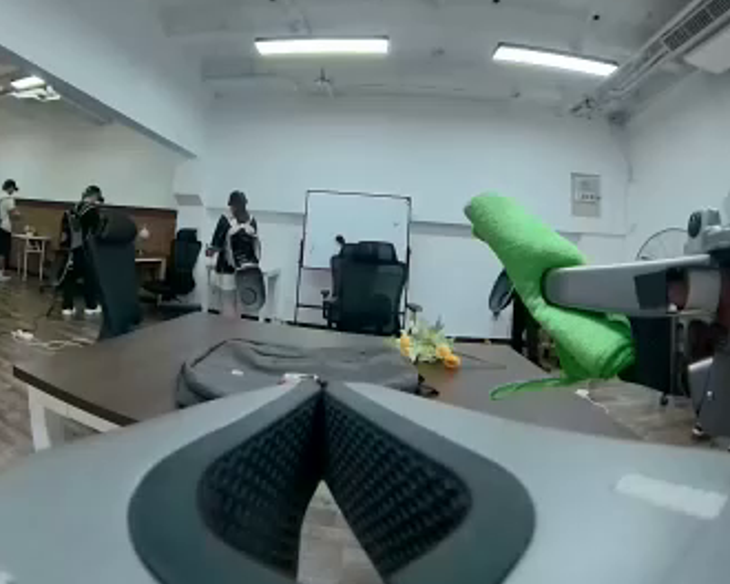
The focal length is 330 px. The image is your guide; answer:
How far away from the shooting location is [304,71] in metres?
3.307

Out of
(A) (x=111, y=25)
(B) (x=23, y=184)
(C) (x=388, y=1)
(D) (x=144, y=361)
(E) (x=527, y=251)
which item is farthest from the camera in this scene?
(B) (x=23, y=184)

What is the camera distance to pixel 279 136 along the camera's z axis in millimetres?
3777

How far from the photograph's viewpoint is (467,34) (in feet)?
8.850

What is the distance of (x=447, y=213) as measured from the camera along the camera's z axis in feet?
12.776

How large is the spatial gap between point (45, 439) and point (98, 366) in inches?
7.75

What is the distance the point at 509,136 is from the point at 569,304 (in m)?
4.387

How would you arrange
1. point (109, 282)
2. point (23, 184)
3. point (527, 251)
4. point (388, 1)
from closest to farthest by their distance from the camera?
point (527, 251) → point (109, 282) → point (388, 1) → point (23, 184)

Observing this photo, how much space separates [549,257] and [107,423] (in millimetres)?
656

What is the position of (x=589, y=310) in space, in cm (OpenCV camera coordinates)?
(14.0, 1.6, 19.6)

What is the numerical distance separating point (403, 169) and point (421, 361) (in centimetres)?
333.4

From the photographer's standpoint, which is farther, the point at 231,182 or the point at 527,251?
the point at 231,182

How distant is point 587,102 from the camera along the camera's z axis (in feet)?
10.596

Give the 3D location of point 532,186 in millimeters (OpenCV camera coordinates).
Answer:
(2094, -1220, 3833)

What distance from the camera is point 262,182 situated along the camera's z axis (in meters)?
3.859

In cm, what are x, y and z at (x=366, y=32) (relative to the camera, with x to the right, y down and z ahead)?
(8.5, -261.7, 275.4)

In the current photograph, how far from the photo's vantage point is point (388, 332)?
8.232 feet

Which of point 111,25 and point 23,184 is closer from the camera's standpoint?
point 111,25

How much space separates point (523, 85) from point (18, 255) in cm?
796.0

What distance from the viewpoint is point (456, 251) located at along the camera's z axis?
156.63 inches

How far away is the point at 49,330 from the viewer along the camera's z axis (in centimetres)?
237.2

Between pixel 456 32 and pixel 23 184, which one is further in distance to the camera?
pixel 23 184

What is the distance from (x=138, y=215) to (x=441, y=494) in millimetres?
5074
